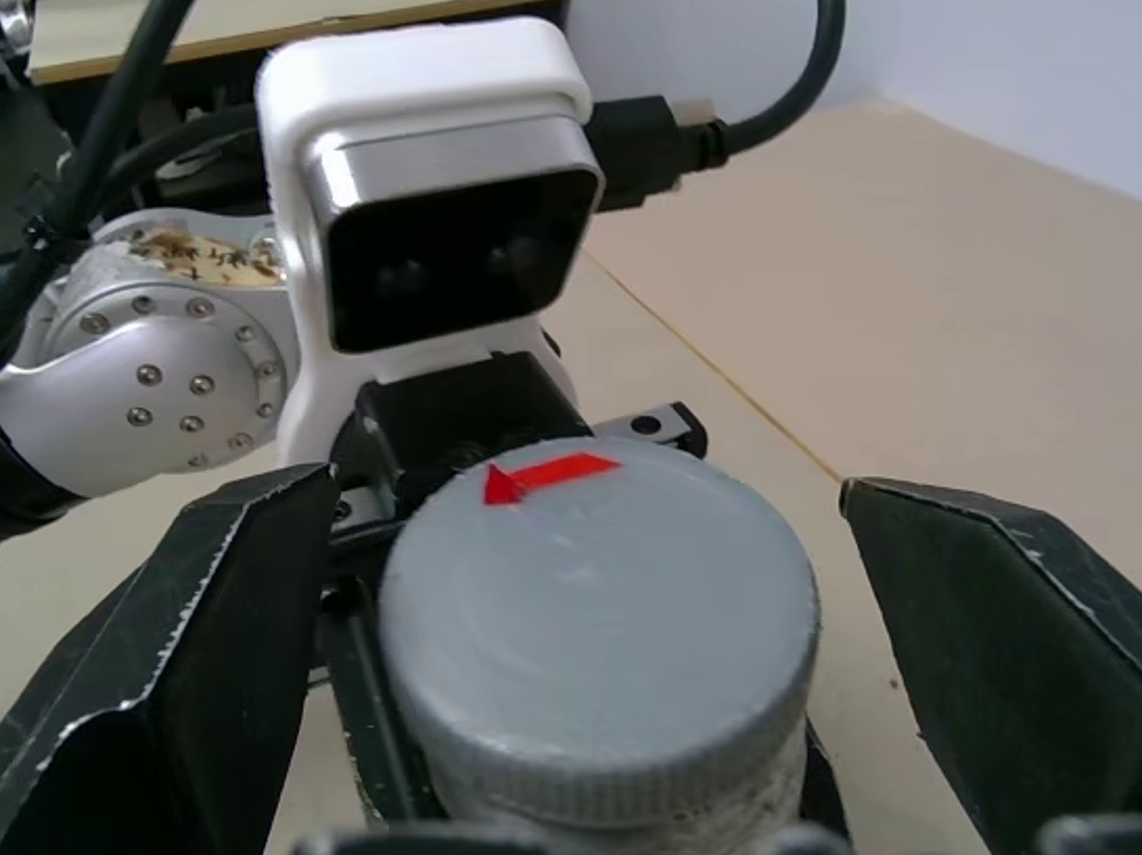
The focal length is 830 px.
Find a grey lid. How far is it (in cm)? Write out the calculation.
Position in the image: (597, 640)
Edge pixels: (381, 631), (816, 631)
Apparent size = 816 - 381 = 435 px
Physical size ≈ 4.5 cm
Distance from the camera = focal length * physical size / apparent size = 830 * 4.5 / 435 = 8.6 cm
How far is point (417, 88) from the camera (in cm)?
11.3
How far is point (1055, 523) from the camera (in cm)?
7.4
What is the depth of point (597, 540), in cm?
9.2
